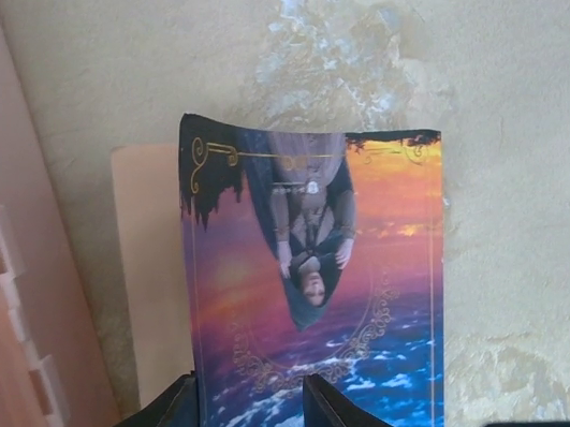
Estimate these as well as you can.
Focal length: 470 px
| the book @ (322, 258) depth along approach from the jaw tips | 7.3 cm. |
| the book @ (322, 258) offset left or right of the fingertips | Right 3.2 cm. |
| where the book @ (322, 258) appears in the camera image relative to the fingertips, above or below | Above. |
